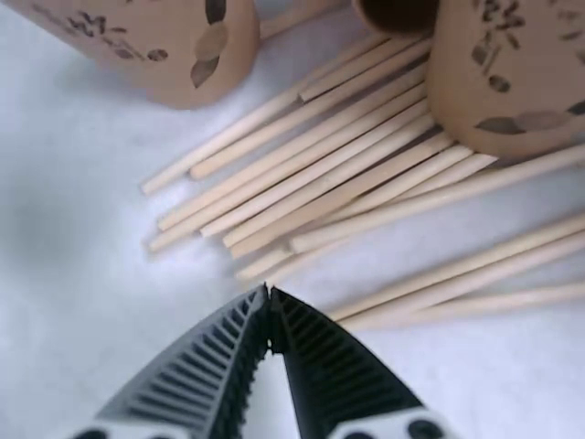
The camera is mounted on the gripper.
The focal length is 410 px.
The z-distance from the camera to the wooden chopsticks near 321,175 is 142 millimeters.
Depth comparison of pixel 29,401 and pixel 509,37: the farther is pixel 29,401.
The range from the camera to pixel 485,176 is 138 millimeters.
